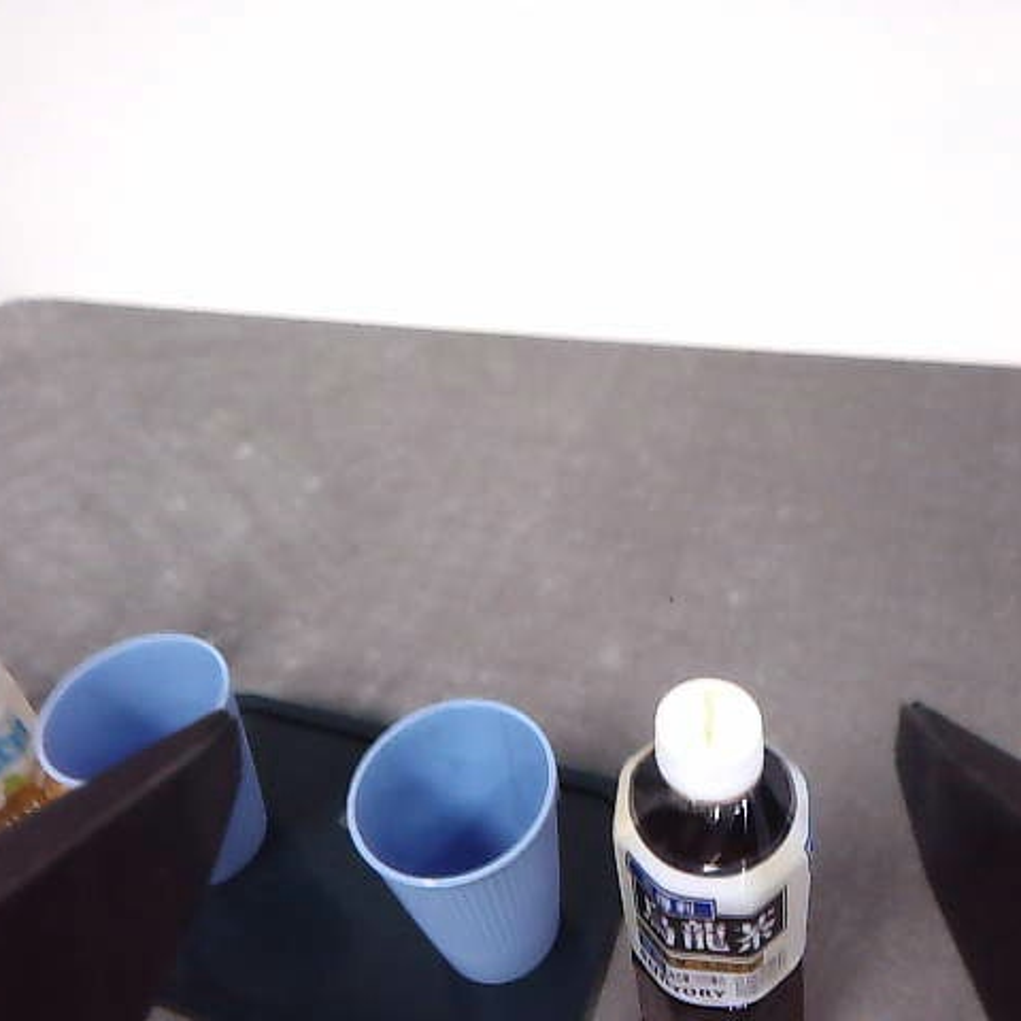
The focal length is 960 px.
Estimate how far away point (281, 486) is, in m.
0.715
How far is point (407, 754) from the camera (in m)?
0.409
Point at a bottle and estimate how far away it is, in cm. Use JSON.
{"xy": [713, 809], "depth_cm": 27.7}
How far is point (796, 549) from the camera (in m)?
0.610
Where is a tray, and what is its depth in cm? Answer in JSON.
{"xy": [303, 936], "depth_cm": 44.8}
